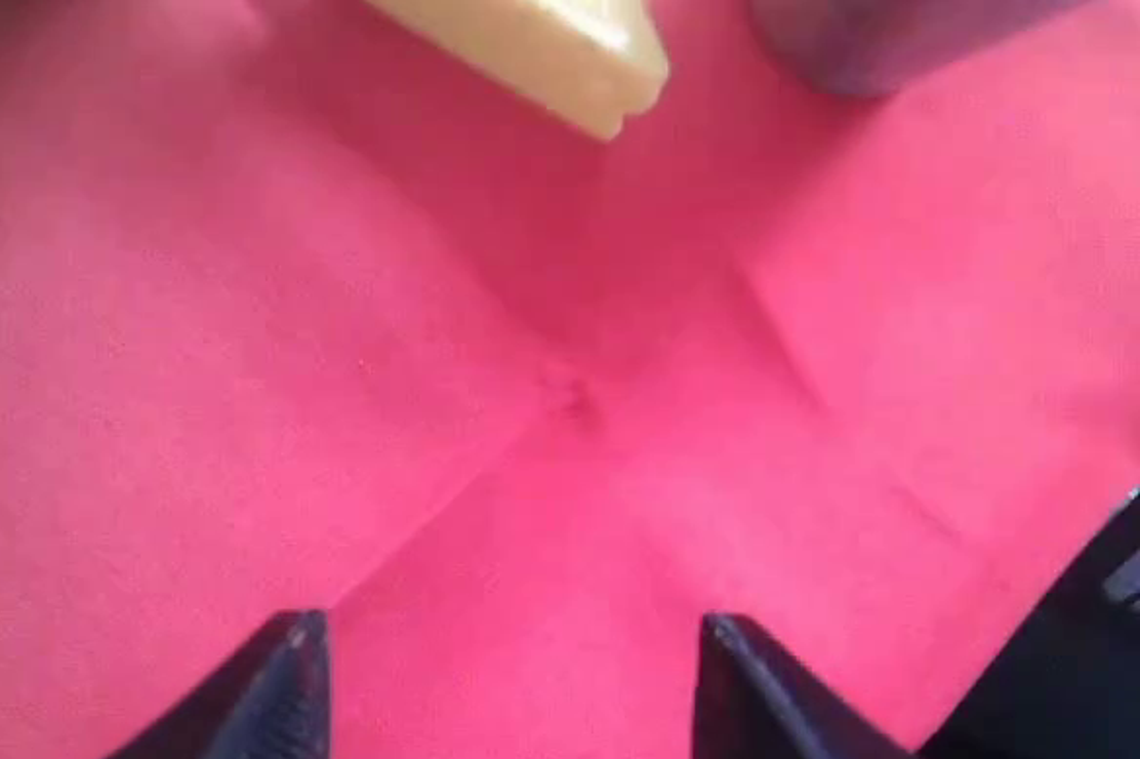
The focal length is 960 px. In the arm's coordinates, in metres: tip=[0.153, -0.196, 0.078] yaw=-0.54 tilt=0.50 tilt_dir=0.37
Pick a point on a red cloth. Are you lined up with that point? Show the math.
Red cloth: pixel (274, 317)
Where the gripper would land: (398, 593)
Error right in the picture: about -0.024 m
Error up in the picture: about 0.057 m
Picture right, in the arm's axes = (cos(yaw), sin(yaw)) = (cos(-0.54), sin(-0.54)) = (0.858, -0.514)
Picture up, in the arm's axes = (-sin(yaw), cos(yaw)) = (0.514, 0.858)
Move = error right * picture right + error up * picture up = -0.024 * (0.858, -0.514) + 0.057 * (0.514, 0.858) = (0.009, 0.061) m
New position = tip + move = (0.153, -0.196) + (0.009, 0.061) = (0.162, -0.135) m
Length of the move = sqrt(0.009^2 + 0.061^2) = 0.062 m
Lined up (within 0.02 m)? 0.062 >= 0.02, so no
